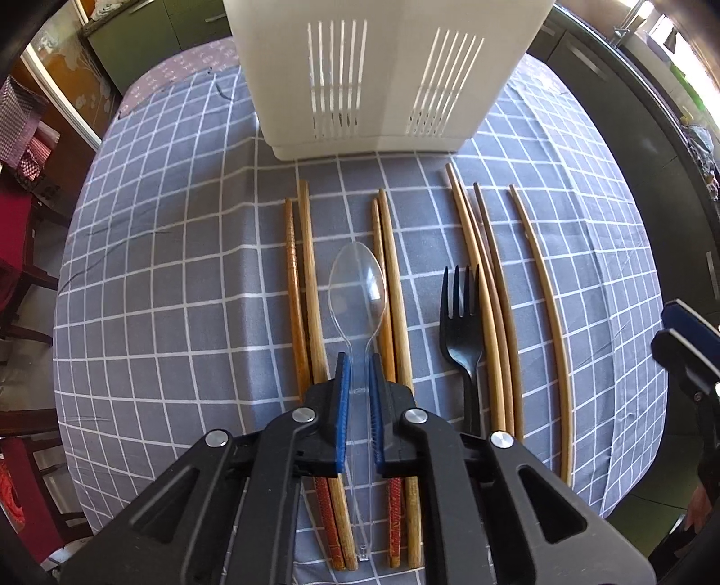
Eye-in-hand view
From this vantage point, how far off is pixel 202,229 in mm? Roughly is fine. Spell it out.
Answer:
one hundred forty-seven millimetres
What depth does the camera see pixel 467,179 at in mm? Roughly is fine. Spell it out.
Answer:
one hundred sixty-six millimetres
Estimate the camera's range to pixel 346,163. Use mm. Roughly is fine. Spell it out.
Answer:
one hundred sixty-two millimetres
